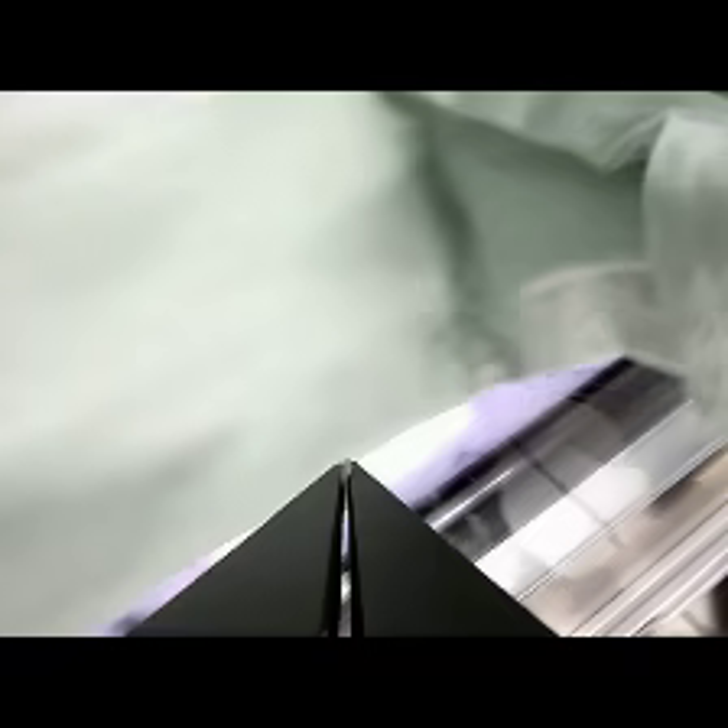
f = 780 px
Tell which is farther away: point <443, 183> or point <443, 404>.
Point <443, 404>

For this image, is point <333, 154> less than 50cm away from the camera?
Yep

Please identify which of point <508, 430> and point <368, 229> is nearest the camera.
Point <368, 229>

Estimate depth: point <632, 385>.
33cm

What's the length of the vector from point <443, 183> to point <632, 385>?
14cm

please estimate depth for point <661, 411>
35cm

